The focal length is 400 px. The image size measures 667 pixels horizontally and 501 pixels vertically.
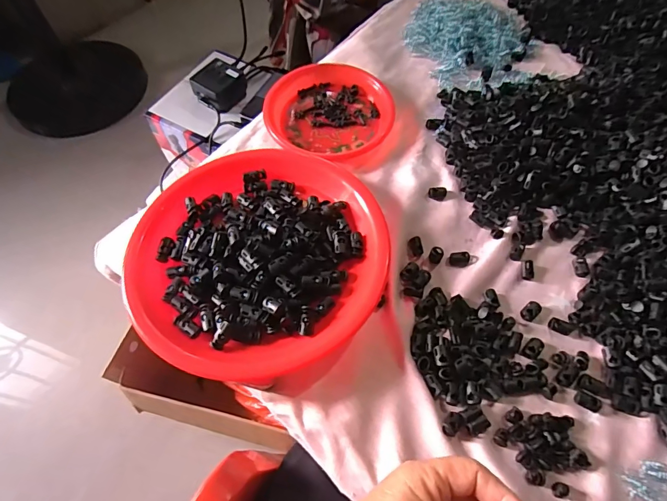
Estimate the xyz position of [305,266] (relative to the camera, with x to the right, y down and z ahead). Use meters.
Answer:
(-0.028, 0.016, 0.396)

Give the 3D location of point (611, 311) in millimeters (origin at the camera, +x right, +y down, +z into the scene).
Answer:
(273, 60, 398)

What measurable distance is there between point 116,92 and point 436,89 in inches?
42.20

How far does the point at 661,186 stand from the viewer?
0.423 m

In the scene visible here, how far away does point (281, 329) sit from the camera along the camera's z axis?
14.82 inches

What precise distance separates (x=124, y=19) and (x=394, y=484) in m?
1.561

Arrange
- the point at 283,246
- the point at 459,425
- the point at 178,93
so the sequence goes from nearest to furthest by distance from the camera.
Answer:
the point at 459,425 → the point at 283,246 → the point at 178,93

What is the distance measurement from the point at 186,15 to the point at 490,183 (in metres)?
1.502

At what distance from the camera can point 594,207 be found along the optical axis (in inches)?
17.61

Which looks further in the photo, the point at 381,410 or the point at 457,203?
the point at 457,203

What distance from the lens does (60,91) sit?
1.177 m

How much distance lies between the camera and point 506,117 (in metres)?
0.491

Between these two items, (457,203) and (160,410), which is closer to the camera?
(457,203)

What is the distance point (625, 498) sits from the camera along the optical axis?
0.328 meters

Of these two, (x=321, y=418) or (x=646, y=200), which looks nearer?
(x=321, y=418)

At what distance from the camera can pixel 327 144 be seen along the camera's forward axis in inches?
20.13

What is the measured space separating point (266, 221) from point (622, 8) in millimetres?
583

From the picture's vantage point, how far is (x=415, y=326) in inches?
15.57

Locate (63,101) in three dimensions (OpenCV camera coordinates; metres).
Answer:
(-0.793, -0.437, 1.192)

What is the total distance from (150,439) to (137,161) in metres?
0.899

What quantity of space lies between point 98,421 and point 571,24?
41.69 inches

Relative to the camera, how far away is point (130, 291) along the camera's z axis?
15.10 inches

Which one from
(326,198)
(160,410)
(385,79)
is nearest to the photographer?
(326,198)
